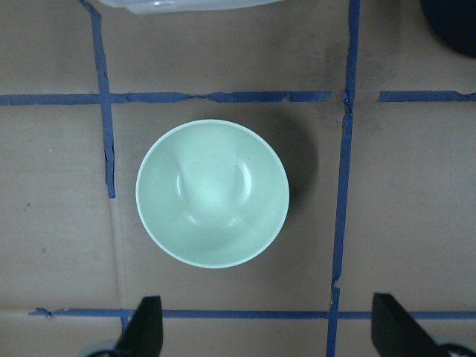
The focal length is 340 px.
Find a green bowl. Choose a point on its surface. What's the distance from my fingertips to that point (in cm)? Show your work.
Where the fingertips would meet: at (265, 305), depth ≈ 16.0 cm
Green bowl: at (212, 187), depth ≈ 35.3 cm
Forward = object depth - fingertip depth = 35.3 - 16.0 = 19.3 cm
Right of the fingertips ≈ -4.2 cm
Down from the fingertips ≈ -4.8 cm
Straight-line distance = √(forward² + right² + down²) = √(19.3² + (-4.2)² + (-4.8)²) = 20.3 cm
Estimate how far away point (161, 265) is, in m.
0.380
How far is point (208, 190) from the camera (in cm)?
35.4
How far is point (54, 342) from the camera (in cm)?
40.7
